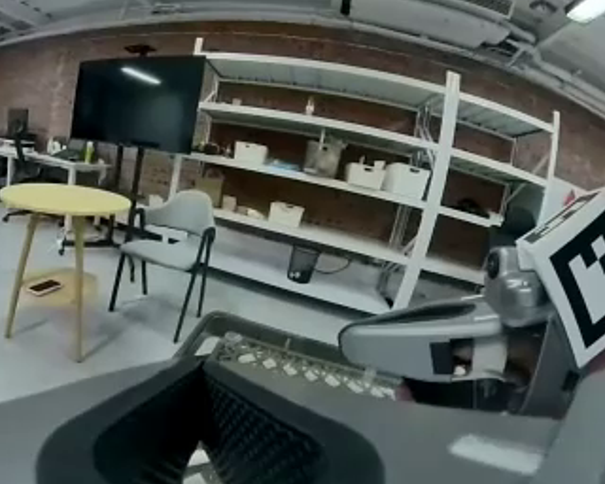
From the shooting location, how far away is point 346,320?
2.400 metres

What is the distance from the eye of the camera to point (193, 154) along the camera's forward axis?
2.108 metres

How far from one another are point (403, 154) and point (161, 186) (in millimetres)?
2463

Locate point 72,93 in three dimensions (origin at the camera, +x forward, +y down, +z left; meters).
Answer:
(2.538, -1.944, 2.773)

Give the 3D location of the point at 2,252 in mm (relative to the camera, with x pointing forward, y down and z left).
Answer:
(1420, 133, 2279)

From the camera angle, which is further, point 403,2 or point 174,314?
point 403,2

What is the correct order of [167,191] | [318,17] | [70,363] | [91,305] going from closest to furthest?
[70,363], [91,305], [318,17], [167,191]

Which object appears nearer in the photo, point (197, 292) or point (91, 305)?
point (91, 305)

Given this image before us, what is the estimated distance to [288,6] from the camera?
91.43 inches

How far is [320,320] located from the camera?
2.260 meters

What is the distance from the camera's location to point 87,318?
4.128 ft

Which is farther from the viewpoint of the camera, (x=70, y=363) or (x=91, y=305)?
(x=91, y=305)

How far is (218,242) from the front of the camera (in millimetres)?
2839

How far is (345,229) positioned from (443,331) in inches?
105.73

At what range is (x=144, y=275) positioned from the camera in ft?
5.544

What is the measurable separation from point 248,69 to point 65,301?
2.285 meters

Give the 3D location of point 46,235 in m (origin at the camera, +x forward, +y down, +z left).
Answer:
(1.999, -0.027, 2.404)

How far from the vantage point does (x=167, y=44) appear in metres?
2.484

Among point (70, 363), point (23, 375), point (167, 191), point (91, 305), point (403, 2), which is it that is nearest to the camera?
point (23, 375)

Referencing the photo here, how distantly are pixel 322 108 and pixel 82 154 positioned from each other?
259.4 cm

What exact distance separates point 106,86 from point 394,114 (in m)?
2.539

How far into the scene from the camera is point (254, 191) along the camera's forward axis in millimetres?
2750

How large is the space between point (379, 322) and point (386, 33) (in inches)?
120.38
